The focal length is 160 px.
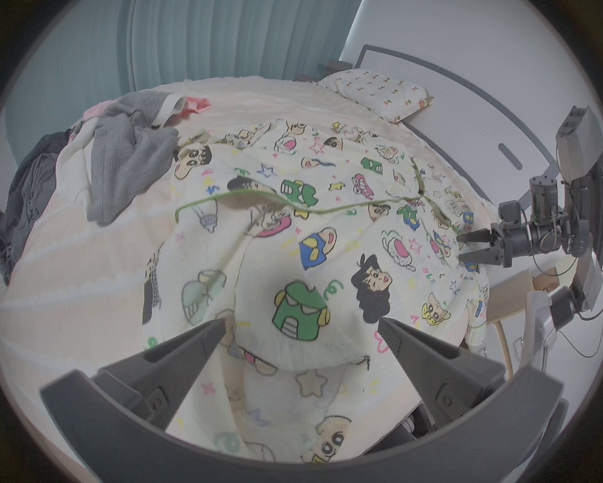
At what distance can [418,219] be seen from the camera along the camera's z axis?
0.23 metres

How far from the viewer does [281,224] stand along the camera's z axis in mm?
137

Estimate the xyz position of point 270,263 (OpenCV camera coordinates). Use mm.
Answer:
(-23, 17, 125)

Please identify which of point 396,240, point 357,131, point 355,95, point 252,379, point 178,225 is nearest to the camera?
point 252,379

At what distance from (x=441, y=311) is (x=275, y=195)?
23.1 cm

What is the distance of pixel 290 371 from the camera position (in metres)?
0.10

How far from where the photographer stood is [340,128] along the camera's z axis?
1.110 ft

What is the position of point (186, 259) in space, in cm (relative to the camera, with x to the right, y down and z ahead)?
(-8.3, 1.3, 10.4)

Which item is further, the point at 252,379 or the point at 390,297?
the point at 390,297

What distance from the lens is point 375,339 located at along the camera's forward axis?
11.9cm

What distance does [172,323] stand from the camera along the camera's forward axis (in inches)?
3.36

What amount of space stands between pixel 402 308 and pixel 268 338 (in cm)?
13.0

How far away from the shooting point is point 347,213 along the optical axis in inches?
7.30

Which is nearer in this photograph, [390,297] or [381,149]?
[390,297]

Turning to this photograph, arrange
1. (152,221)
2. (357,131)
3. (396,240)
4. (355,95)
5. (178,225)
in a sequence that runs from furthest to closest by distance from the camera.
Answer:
(355,95), (357,131), (396,240), (152,221), (178,225)

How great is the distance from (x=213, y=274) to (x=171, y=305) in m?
0.04

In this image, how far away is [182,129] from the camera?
9.28 inches

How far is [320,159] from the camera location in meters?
0.25

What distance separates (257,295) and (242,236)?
5.0 centimetres

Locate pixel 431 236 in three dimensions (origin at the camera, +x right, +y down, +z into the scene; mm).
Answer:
(210, -8, 217)

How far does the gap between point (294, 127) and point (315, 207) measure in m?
0.20

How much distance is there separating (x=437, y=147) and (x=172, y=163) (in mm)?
1146

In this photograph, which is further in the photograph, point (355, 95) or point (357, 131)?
point (355, 95)
